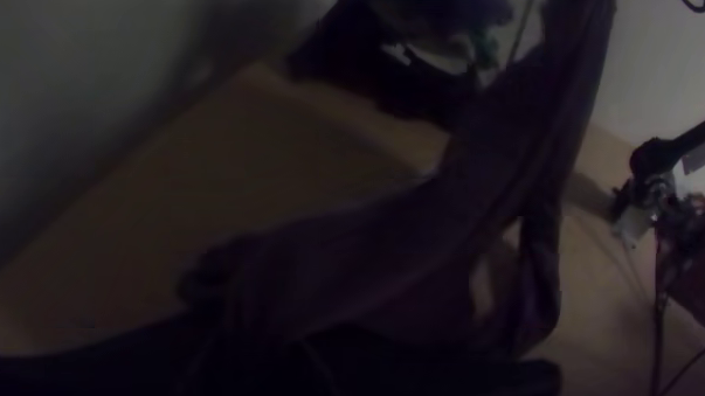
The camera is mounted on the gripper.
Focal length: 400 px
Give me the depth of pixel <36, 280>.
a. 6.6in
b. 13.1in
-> b
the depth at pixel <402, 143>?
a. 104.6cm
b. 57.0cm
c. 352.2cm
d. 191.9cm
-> b
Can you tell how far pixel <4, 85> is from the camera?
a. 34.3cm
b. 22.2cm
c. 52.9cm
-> a
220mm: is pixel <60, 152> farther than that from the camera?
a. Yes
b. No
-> a
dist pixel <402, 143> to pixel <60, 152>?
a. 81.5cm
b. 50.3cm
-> b
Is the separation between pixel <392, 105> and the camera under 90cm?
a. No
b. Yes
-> b
